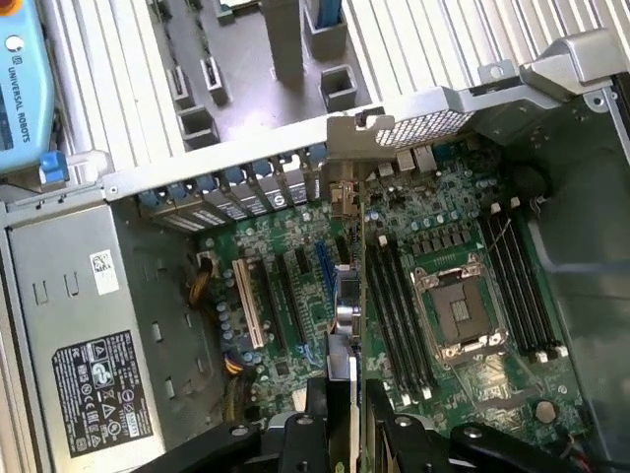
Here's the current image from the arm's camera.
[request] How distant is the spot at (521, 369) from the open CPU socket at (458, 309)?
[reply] 81 mm
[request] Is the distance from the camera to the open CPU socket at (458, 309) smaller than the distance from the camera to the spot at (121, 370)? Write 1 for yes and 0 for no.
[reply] 0
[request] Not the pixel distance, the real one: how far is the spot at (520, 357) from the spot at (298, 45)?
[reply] 370 mm
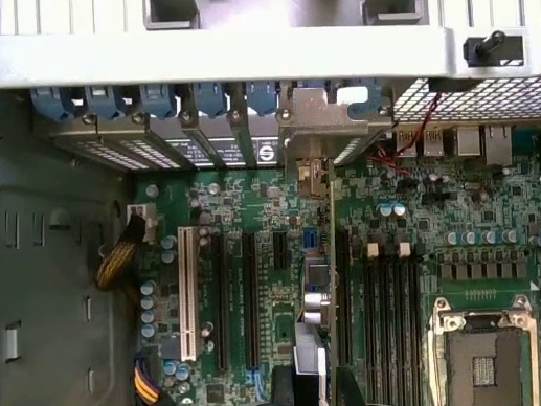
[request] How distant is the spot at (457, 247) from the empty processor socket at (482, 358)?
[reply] 78 mm
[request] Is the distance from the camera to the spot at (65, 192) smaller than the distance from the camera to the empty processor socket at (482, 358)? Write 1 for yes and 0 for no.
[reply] 1
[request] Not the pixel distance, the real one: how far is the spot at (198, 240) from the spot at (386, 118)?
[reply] 155 mm
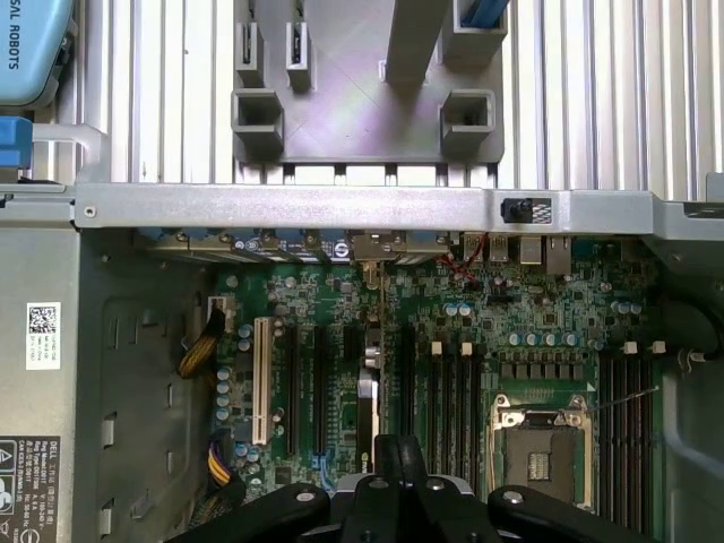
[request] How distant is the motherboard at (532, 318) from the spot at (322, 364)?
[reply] 155 mm
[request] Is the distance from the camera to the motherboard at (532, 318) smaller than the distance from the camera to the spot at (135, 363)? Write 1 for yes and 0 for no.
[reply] 0
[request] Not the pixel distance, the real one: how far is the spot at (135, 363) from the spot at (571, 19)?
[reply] 403 mm
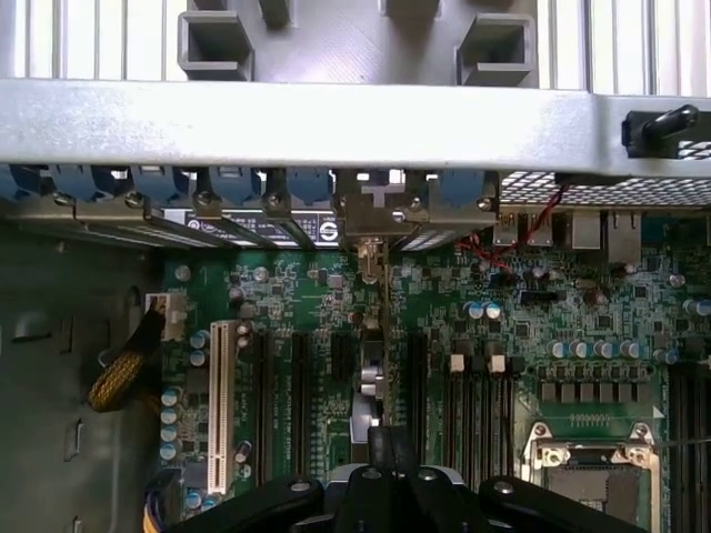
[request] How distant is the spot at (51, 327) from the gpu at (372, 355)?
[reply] 120 mm
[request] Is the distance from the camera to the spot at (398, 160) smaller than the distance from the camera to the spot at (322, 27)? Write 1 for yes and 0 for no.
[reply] 1
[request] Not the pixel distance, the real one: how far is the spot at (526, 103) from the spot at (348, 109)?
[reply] 35 mm
